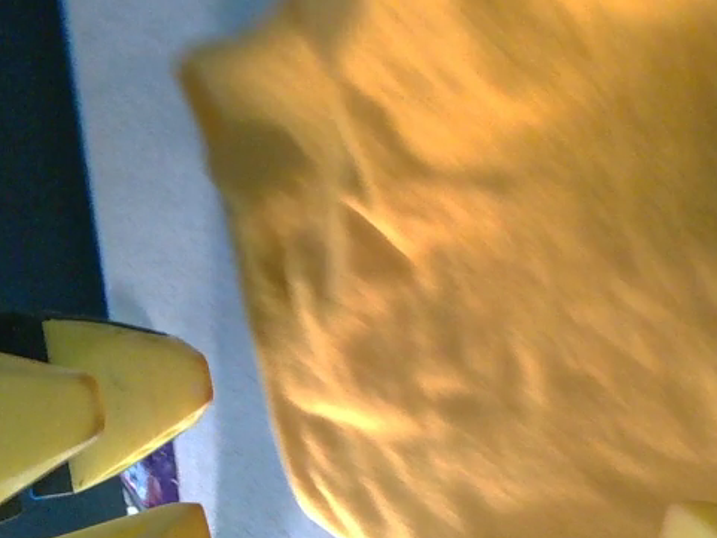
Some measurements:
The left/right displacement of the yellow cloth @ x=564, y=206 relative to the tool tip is 2.8 centimeters right.
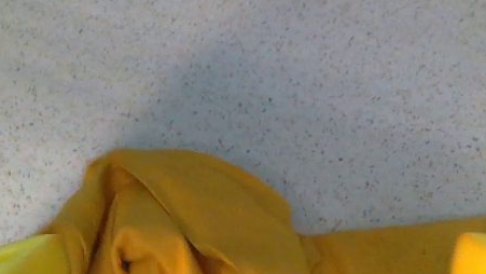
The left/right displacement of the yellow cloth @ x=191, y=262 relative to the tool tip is 3.7 centimeters left.
